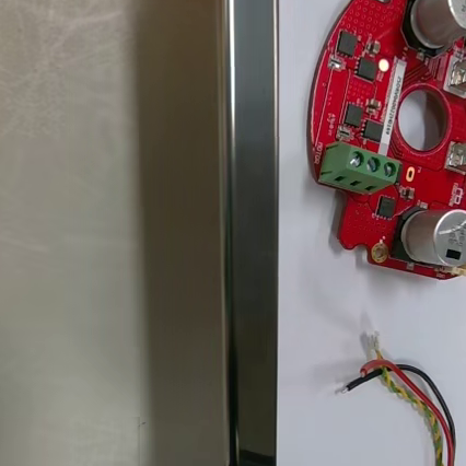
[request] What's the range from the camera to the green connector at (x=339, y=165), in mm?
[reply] Estimated at 130 mm.
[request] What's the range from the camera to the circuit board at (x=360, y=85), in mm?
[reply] Estimated at 140 mm.
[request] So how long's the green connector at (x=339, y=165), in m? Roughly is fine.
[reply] That's around 0.02 m.
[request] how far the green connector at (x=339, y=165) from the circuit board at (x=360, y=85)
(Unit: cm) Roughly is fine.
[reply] My estimate is 3 cm.
